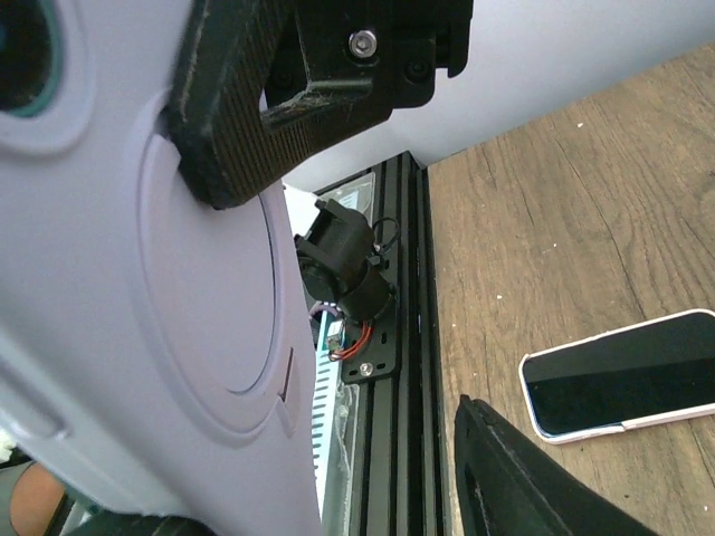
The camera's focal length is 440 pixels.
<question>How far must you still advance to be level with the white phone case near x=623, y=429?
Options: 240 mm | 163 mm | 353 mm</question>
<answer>163 mm</answer>
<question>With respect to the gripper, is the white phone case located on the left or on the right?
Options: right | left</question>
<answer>right</answer>
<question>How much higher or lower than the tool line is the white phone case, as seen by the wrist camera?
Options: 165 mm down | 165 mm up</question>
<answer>165 mm down</answer>
